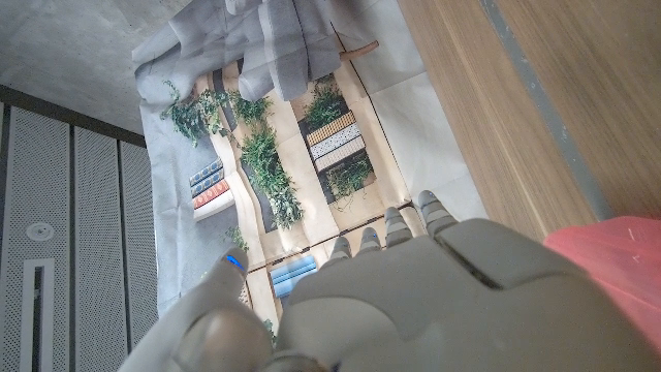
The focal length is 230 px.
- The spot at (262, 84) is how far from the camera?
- Roughly 63.5 cm
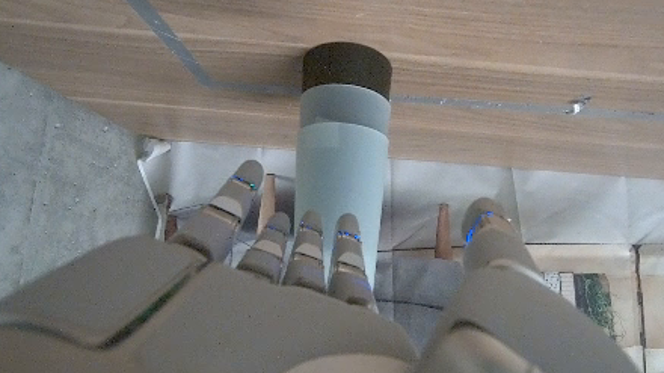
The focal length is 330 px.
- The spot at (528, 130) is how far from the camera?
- Roughly 45.2 cm
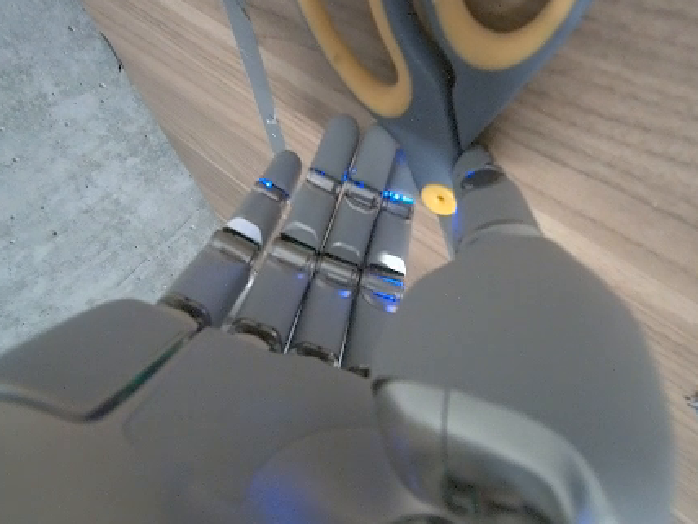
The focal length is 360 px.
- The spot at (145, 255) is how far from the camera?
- Roughly 55.6 cm
